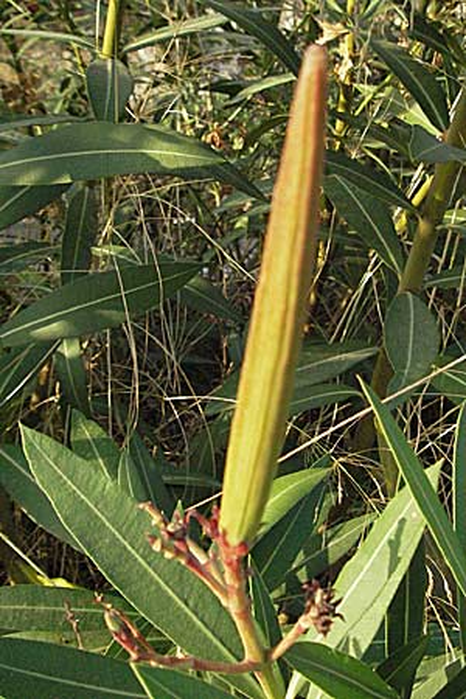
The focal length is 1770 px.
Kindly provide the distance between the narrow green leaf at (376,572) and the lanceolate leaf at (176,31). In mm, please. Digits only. 326
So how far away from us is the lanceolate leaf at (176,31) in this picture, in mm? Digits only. 728
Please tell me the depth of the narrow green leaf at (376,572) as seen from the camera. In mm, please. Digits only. 471
